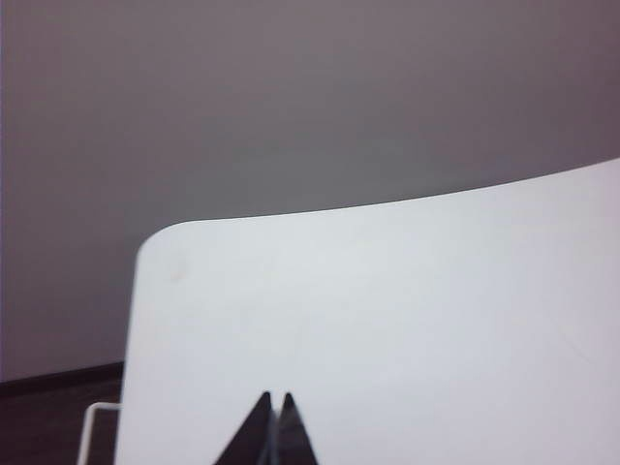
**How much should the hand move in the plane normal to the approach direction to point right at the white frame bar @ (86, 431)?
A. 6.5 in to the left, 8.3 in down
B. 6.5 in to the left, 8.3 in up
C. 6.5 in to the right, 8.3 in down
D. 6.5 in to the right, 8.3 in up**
A

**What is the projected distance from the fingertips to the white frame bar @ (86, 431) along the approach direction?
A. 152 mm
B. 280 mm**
A

